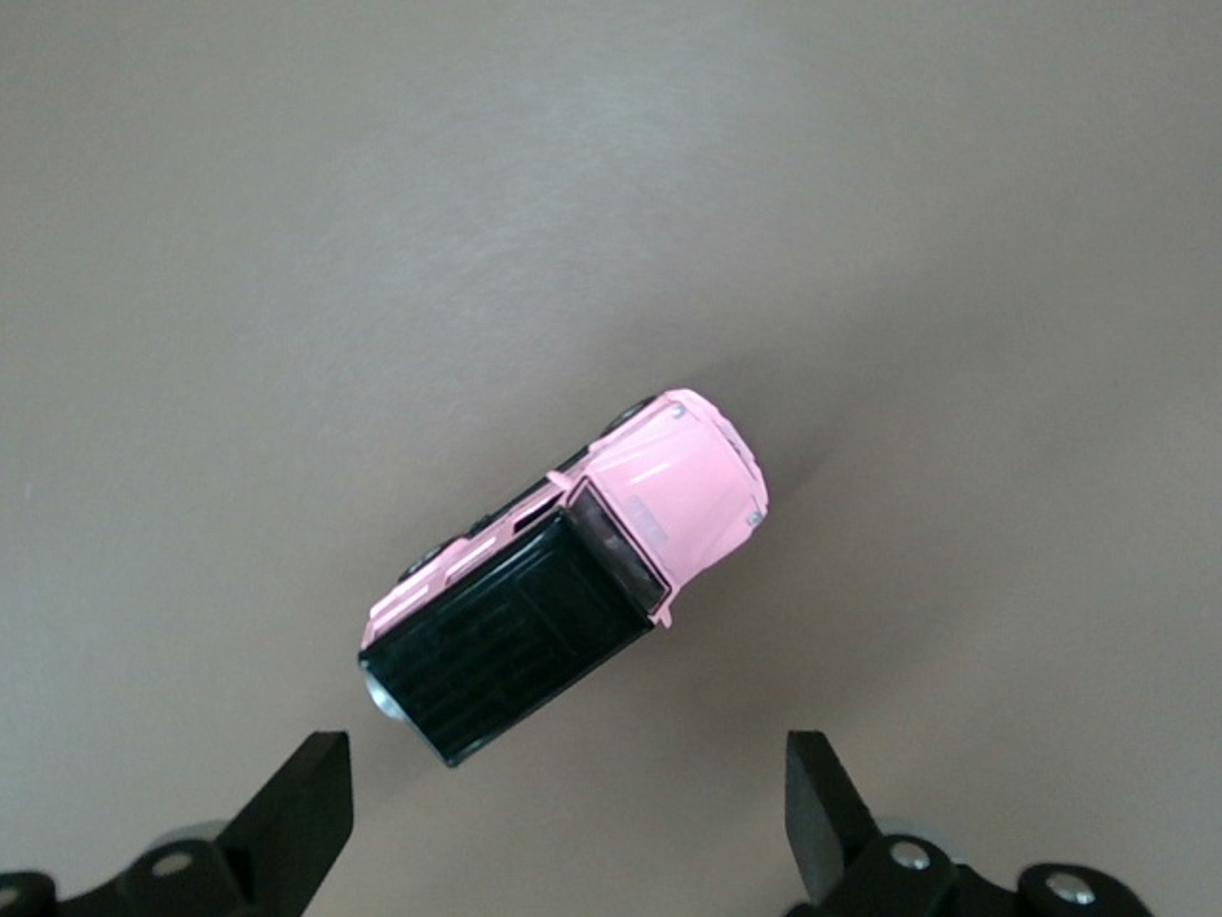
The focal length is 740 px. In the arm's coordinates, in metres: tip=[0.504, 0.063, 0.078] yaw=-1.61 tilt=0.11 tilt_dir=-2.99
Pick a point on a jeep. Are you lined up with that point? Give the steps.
Jeep: at (573, 595)
Going straight down, the gripper lands at: (576, 663)
Offset right in the picture: about 0.000 m
Offset up in the picture: about 0.019 m
Picture right, in the arm's axes = (cos(yaw), sin(yaw)) = (cos(-1.61), sin(-1.61)) = (-0.039, -0.999)
Picture up, in the arm's axes = (-sin(yaw), cos(yaw)) = (0.999, -0.039)
Move = offset right * picture right + offset up * picture up = 0.000 * (-0.039, -0.999) + 0.019 * (0.999, -0.039) = (0.019, -0.001) m
Target = tip + move = (0.504, 0.063) + (0.019, -0.001) = (0.523, 0.062) m
Length of the move = sqrt(0.019^2 + (-0.001)^2) = 0.019 m
Lined up (within 0.02 m)? 0.019 < 0.02, so yes
